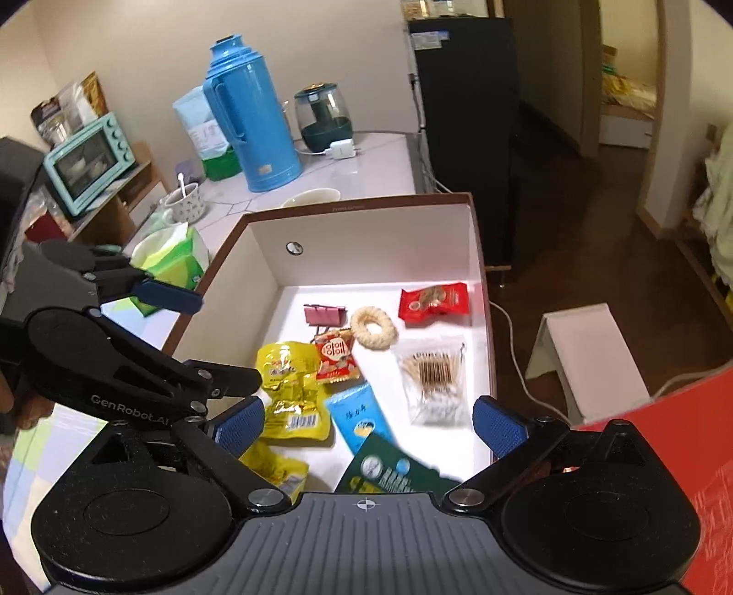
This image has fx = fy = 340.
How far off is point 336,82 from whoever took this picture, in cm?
102.5cm
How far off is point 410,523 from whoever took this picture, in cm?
5.1cm
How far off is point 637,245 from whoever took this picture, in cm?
133.1cm
